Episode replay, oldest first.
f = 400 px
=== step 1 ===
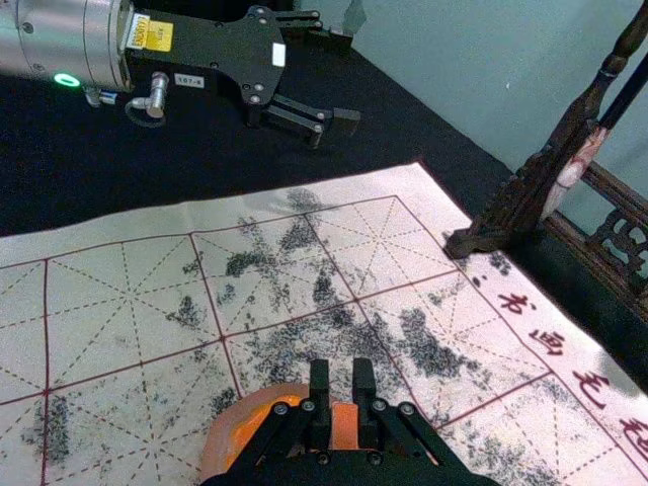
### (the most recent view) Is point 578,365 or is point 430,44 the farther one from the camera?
point 430,44

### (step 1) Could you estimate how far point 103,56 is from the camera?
around 9.0 inches

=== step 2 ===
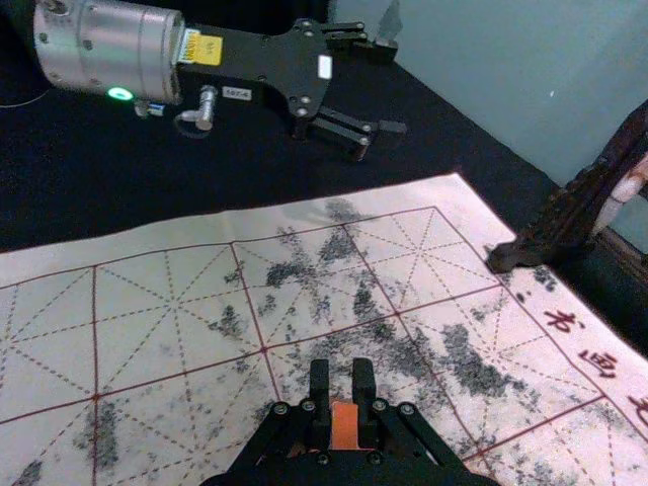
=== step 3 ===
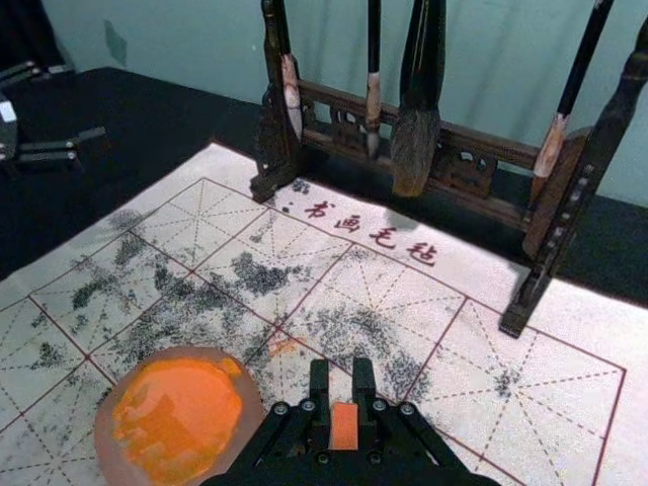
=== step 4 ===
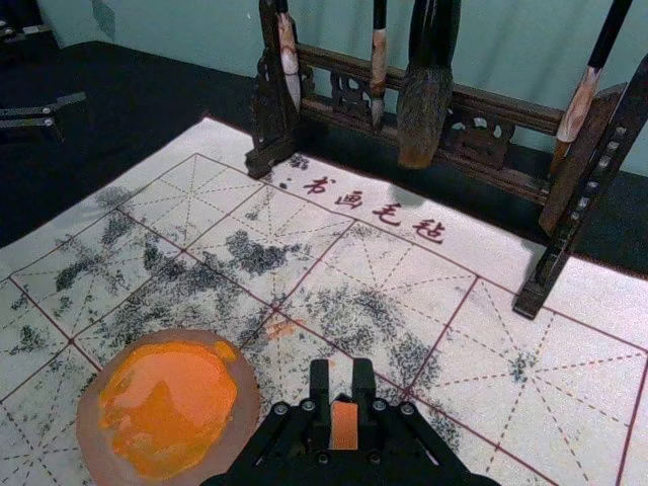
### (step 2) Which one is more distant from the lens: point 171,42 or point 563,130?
point 563,130

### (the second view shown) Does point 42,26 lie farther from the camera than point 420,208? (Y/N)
N

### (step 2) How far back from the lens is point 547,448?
around 8.9 inches

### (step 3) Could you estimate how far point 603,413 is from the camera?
around 8.8 inches

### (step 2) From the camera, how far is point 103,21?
around 8.9 inches

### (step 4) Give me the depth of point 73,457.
around 8.5 inches

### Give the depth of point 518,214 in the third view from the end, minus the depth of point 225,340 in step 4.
5.6 inches

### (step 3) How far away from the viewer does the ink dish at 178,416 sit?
around 9.1 inches

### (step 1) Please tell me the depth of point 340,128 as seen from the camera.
around 10.2 inches

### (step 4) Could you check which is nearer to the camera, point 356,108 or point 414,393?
point 414,393

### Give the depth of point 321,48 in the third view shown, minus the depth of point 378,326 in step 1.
6.1 inches

